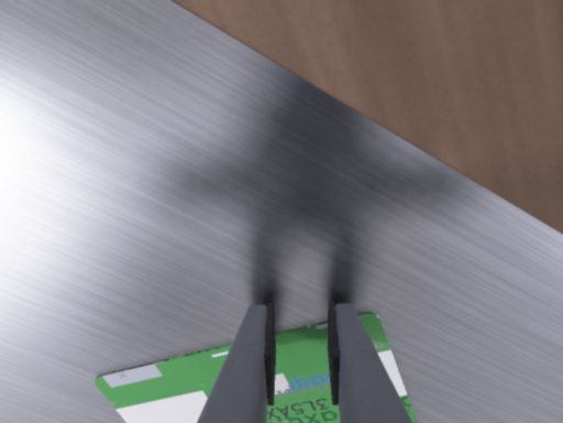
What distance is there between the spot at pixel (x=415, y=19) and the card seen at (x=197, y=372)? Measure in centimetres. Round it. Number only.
11
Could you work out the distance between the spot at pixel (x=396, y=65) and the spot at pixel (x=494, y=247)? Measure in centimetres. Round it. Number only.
5
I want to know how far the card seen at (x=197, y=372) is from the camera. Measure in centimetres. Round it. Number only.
13
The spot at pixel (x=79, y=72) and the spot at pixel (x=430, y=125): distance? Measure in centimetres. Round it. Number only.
7
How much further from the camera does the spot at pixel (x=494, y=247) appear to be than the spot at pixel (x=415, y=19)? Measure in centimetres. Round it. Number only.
2
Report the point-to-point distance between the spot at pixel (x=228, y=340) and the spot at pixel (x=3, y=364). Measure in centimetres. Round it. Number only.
7
